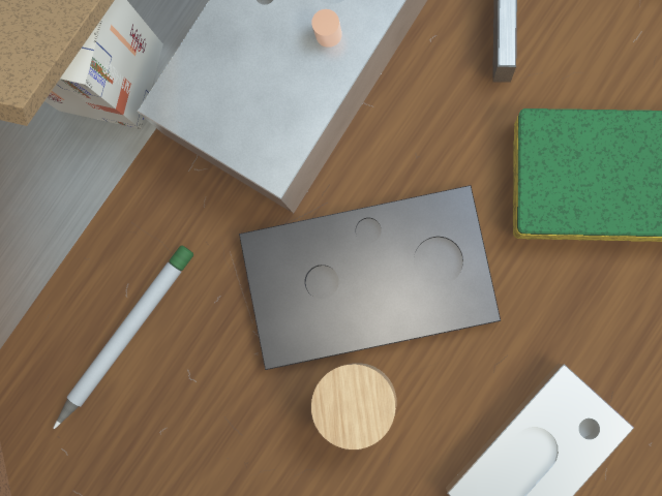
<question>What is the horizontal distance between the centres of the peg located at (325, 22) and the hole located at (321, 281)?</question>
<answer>roughly 123 mm</answer>
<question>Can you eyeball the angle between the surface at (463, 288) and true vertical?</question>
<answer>roughly 90°</answer>
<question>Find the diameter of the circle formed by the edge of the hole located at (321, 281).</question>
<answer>roughly 18 mm</answer>
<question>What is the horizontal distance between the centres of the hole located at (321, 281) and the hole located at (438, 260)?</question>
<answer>roughly 63 mm</answer>
